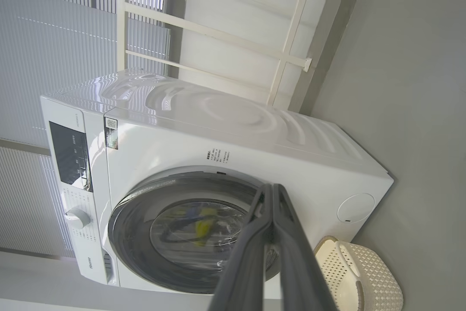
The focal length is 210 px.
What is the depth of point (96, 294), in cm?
149.1
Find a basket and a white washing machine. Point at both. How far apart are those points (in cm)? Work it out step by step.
Basket: at (364, 287), depth ≈ 42.1 cm
White washing machine: at (171, 148), depth ≈ 42.5 cm
Offset in the image plane ≈ 47.9 cm
Depth offset = 42.5 − 42.1 = 0.4 cm
Straight-line distance = √(offset in the image plane² + depth offset²) = √(47.9² + 0.4²) = 47.9 cm
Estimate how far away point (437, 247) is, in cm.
41.7
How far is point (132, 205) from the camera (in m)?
0.439
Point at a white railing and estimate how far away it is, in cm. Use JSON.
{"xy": [268, 52], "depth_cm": 103.5}
